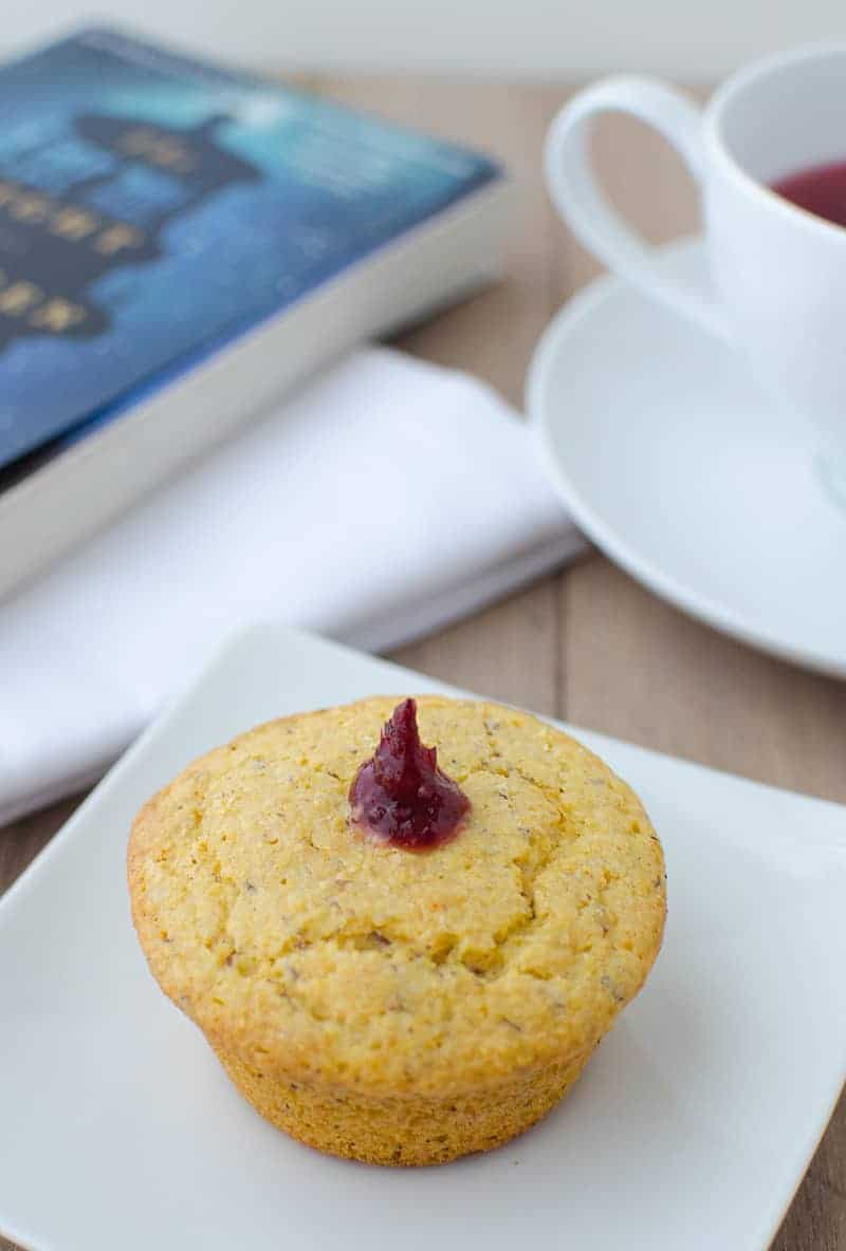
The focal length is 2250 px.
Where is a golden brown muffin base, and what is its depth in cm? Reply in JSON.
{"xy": [402, 1115], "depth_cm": 30.2}
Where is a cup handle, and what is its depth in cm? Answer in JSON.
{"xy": [594, 204], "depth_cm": 45.1}
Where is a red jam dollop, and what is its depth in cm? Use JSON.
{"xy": [406, 788], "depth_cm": 31.5}
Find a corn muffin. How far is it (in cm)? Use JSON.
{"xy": [400, 921], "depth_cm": 30.8}
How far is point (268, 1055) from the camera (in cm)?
30.1
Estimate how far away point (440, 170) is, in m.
0.52
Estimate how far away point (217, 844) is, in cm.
32.4
